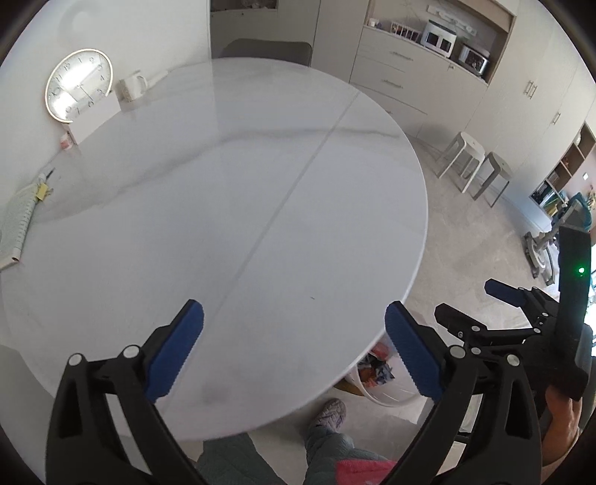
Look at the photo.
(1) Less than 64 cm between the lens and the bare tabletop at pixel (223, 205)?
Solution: Yes.
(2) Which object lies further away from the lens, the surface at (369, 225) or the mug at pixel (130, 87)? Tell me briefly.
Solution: The mug at pixel (130, 87) is deeper.
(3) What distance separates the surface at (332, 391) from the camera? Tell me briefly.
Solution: I'd say 83.1 cm.
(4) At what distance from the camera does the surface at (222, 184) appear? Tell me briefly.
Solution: The camera is 36.2 cm from the surface at (222, 184).
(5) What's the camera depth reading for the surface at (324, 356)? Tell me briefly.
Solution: About 24.8 cm.
